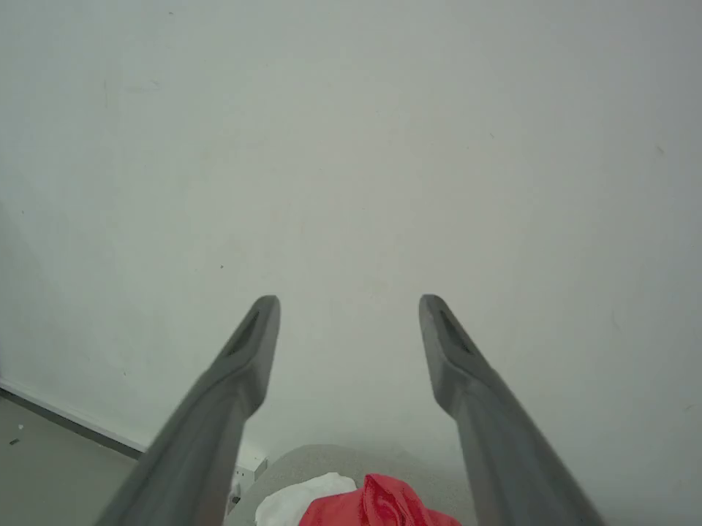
Q: Need depth of the small white box at (251, 464) from the camera. I need it in cm. Just the number.
A: 76.9
Q: If you measured from the camera, would the point at (507, 350) or the point at (420, 432) be closer?
A: point at (507, 350)
Q: Would you say the point at (315, 497) lies more than 69 cm from where the camera is? Return a boolean.
A: false
Q: Camera-to-point at (671, 120) range in cm? Just the number.
A: 38.8
